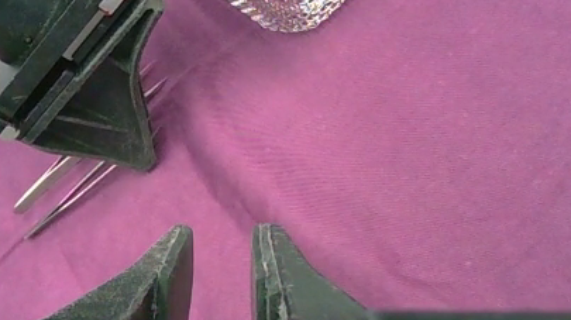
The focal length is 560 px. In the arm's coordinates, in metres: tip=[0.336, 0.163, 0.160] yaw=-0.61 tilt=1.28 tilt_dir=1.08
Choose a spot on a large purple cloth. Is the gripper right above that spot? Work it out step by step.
Large purple cloth: at (477, 141)
Spot straight below the gripper: (331, 303)
Error right in the image ≈ 0.077 m
Error up in the image ≈ 0.072 m
Image right, in the arm's axes = (cos(yaw), sin(yaw)) = (cos(-0.61), sin(-0.61)) = (0.820, -0.573)
Image up, in the arm's axes = (-sin(yaw), cos(yaw)) = (0.573, 0.820)
Move = error right · image right + error up · image up = 0.077 · (0.820, -0.573) + 0.072 · (0.573, 0.820) = (0.104, 0.015) m
Target = tip + move = (0.336, 0.163) + (0.104, 0.015) = (0.440, 0.178) m
Length of the move = √(0.104² + 0.015²) = 0.105 m
Lined up (within 0.02 m)? 0.105 ≥ 0.02, so no
